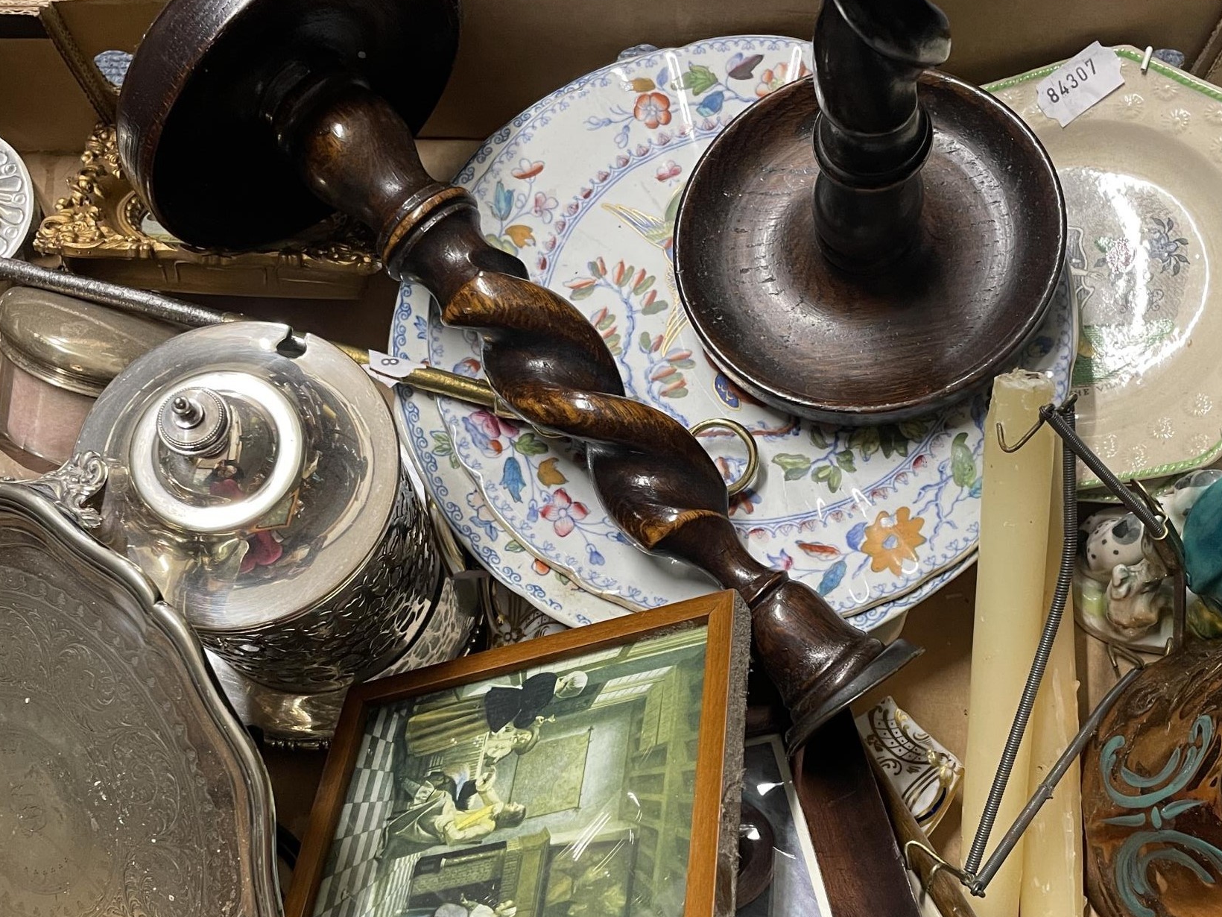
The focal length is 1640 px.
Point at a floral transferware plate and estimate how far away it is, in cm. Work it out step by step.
Position in the image: (624, 288)
Edge pixels: (504, 130), (885, 603)
Size in pixels = sqrt((885 - 504)^2 + (603 - 130)^2) = 607 px
Actual size ≈ 24.4 cm
Depth = focal length * actual size / size in pixels = 1640 * 24.4 / 607 = 65.9 cm
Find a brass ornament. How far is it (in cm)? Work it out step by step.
Position in the image: (177, 266)
Edge pixels: (51, 212), (365, 281)
Size in pixels = sqrt((365 - 51)^2 + (281 - 212)^2) = 321 px
Actual size ≈ 13.5 cm
Depth = focal length * actual size / size in pixels = 1640 * 13.5 / 321 = 69.0 cm
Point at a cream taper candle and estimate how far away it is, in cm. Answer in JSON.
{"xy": [1004, 622], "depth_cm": 62.0}
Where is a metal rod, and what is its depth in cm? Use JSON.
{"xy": [161, 308], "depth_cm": 64.6}
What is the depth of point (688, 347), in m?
0.664
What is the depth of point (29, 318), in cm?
65.1
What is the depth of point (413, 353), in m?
0.660
